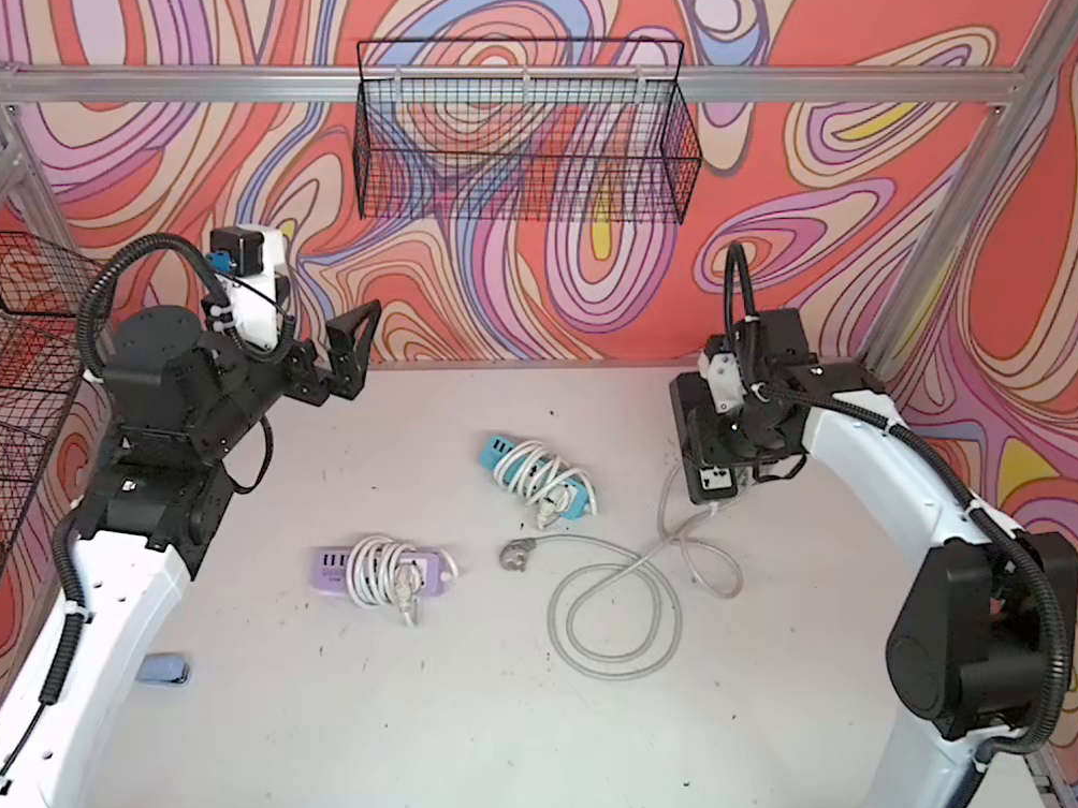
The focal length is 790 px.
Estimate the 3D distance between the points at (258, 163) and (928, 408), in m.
0.99
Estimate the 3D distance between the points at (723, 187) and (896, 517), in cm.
60.9
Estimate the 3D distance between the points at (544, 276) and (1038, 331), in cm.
60.9
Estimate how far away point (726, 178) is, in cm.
103.0
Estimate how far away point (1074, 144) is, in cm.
85.6
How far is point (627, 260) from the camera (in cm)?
113.1
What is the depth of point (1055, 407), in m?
0.88
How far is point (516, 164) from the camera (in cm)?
102.2
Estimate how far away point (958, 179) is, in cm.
101.7
